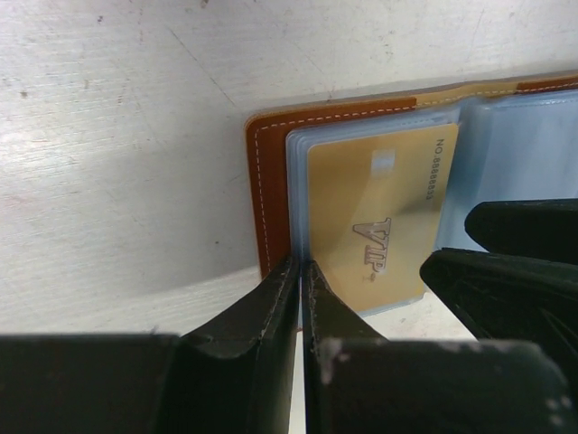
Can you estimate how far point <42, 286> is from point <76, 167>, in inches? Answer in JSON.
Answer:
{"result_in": 1.8}
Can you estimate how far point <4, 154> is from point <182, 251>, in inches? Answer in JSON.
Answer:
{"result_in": 2.3}
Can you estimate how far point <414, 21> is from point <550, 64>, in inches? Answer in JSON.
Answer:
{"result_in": 2.6}
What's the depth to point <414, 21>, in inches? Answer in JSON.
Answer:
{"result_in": 4.8}
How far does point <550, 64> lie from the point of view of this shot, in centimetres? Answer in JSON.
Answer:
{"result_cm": 14.6}
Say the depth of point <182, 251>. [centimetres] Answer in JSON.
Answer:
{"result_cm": 14.3}
